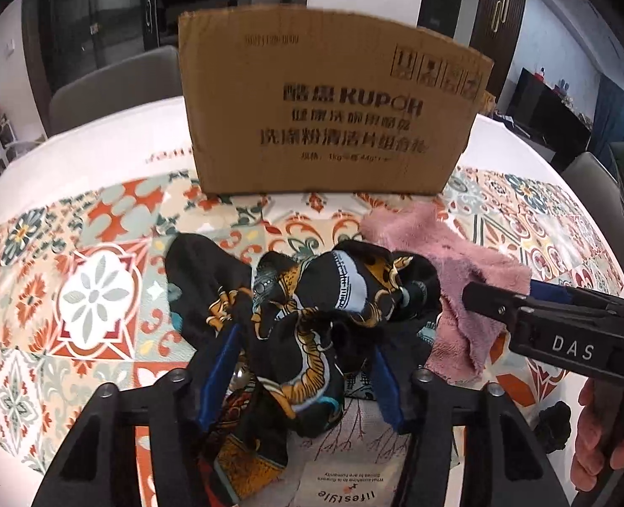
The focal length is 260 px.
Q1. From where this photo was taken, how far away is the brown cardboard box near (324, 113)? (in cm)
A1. Roughly 16.0 centimeters

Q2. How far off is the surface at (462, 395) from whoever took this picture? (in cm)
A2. Roughly 6.6 centimeters

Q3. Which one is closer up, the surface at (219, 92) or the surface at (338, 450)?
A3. The surface at (338, 450)

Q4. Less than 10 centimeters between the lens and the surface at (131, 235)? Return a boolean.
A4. False

